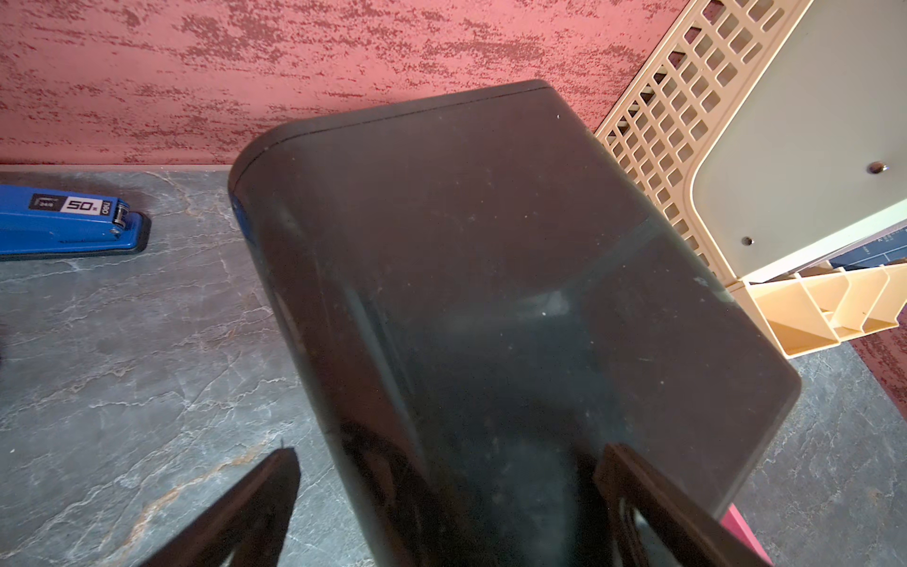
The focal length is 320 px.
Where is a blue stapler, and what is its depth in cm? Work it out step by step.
Pixel: (86, 221)
Edge pixels: (75, 193), (75, 256)
Size in pixels = 256 - 193 = 63 px
Actual size ~ 4.8 cm
Depth = focal length * actual size / size in pixels = 320 * 4.8 / 63 = 24.4 cm
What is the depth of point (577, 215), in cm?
15.3
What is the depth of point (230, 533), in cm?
6.8
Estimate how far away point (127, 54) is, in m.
0.25
